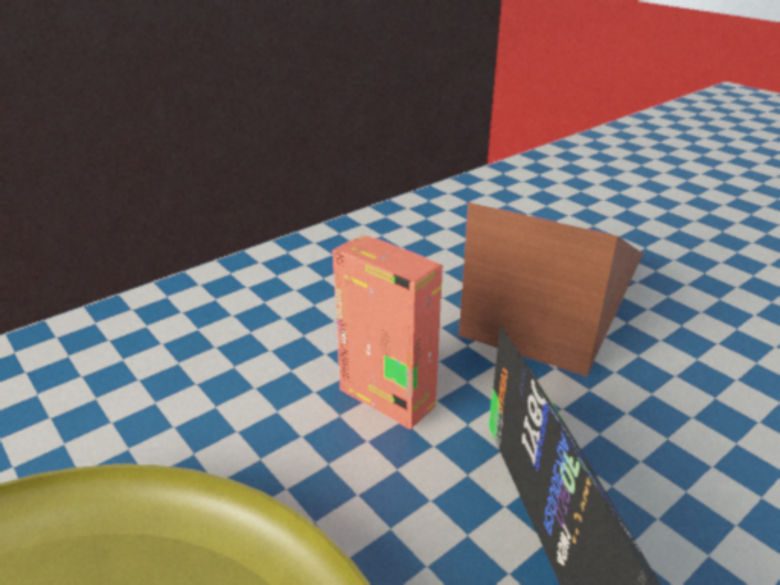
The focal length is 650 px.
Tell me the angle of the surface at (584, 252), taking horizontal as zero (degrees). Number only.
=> 90
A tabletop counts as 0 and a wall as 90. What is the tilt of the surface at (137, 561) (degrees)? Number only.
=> 0
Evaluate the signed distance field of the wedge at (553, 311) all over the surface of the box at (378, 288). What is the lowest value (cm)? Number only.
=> 5
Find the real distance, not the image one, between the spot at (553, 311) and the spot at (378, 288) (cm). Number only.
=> 9
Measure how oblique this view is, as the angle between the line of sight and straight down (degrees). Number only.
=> 57
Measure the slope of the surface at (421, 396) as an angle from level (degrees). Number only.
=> 90
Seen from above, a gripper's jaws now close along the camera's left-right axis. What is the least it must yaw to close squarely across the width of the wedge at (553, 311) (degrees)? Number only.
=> 29
